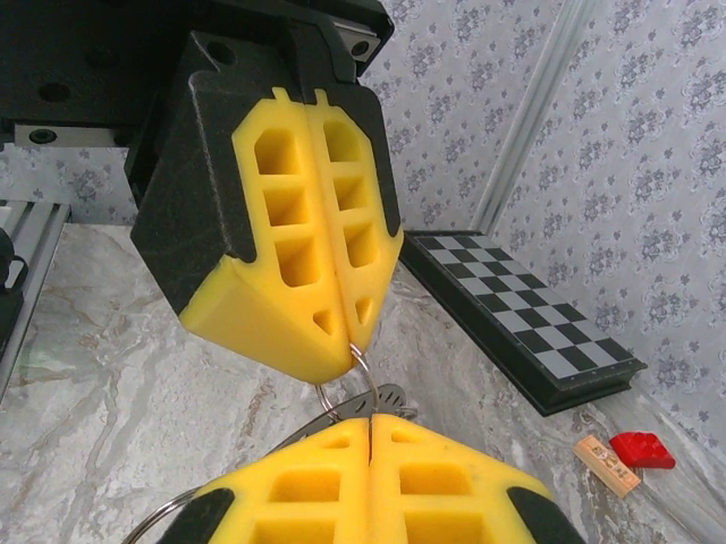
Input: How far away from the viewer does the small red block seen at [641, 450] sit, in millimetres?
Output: It's about 468 mm away.
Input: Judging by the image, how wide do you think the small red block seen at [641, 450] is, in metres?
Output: Around 0.036 m, I'd say.
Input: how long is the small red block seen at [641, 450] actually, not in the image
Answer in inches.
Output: 2.2 in.
